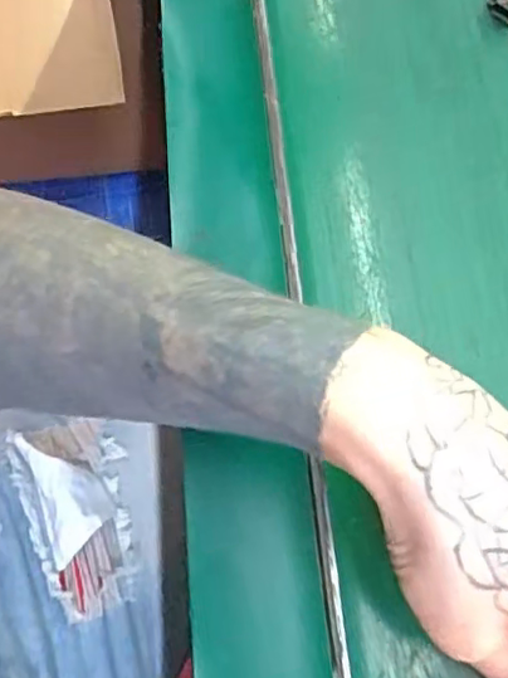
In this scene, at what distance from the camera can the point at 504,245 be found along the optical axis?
0.338 m

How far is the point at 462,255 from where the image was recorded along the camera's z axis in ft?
1.096

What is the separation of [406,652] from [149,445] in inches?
9.82

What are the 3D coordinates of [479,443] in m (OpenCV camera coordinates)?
(0.068, 0.031, 0.218)

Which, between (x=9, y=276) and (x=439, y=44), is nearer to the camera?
(x=9, y=276)

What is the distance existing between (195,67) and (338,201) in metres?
0.118

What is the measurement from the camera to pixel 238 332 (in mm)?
234

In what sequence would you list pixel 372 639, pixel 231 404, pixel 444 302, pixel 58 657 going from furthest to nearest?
1. pixel 58 657
2. pixel 444 302
3. pixel 372 639
4. pixel 231 404

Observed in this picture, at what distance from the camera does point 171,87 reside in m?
0.388

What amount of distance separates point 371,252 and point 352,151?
5.6 centimetres

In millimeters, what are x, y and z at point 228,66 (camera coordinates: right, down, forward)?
(-14, -150, 388)

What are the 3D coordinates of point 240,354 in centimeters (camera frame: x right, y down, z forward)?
(-0.4, 0.4, 23.1)

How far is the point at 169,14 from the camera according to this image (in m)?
0.397

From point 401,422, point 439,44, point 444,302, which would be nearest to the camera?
point 401,422

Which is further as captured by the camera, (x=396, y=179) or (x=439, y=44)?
(x=439, y=44)

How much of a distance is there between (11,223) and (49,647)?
0.843 feet

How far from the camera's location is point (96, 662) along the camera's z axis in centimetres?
43.5

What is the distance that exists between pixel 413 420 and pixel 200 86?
0.816ft

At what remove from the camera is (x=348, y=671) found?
0.285m

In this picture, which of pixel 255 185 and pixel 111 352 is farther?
pixel 255 185

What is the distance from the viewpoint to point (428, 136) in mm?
353

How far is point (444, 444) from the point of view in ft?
0.697

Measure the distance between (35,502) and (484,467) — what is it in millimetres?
314
